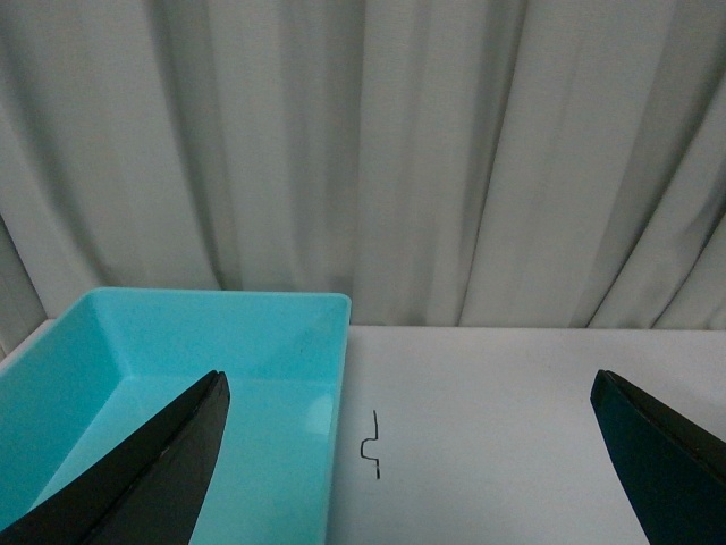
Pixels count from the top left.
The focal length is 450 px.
Question: I need to know: is the point at [222, 47] nearer the camera than the point at [655, 184] is? Yes or no?
Answer: yes

Question: Estimate how far from the lens the point at [705, 153] is. (in centimetres) Roughly is fine.
Answer: The camera is 41 centimetres from the point at [705, 153].

Question: Depth to the point at [507, 246], please. (in centimetres) Roughly is fine.
Answer: Looks like 47 centimetres.

Question: Now determine: the point at [570, 49] or the point at [370, 320], which is farther from the camera?
Answer: The point at [370, 320], it's more distant.

